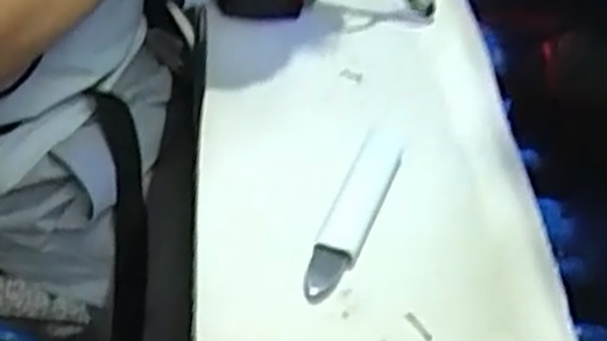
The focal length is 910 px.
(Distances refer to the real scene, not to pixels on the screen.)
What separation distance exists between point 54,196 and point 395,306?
365 mm

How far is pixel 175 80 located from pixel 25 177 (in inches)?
7.42

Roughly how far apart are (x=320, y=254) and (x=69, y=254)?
0.327 metres

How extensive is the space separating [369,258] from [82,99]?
0.336 metres

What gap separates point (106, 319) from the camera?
0.890 m

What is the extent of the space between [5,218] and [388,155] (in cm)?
37.0

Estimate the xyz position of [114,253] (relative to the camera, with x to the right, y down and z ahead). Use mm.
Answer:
(-187, 82, 886)

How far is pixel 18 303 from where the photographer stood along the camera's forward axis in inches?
56.20

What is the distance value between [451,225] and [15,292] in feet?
3.175

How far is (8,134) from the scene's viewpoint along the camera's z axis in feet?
2.566

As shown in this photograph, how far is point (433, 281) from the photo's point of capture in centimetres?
60.7

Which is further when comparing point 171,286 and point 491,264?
point 171,286

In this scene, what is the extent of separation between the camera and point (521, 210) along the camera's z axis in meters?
0.678

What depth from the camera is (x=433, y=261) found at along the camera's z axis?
62.2cm

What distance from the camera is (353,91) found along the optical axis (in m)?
0.768

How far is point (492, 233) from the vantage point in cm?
65.0

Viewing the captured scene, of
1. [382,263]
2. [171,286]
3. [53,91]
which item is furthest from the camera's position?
[171,286]

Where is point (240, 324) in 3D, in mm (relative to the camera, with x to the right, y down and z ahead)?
(-39, 96, 569)

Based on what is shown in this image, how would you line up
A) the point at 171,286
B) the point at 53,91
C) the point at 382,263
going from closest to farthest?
1. the point at 382,263
2. the point at 53,91
3. the point at 171,286

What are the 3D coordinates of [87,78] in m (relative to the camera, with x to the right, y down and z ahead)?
(-0.197, -0.085, 0.820)

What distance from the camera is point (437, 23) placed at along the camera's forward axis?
2.800ft

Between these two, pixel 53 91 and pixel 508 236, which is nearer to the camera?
pixel 508 236

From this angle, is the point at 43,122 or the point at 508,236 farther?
the point at 43,122
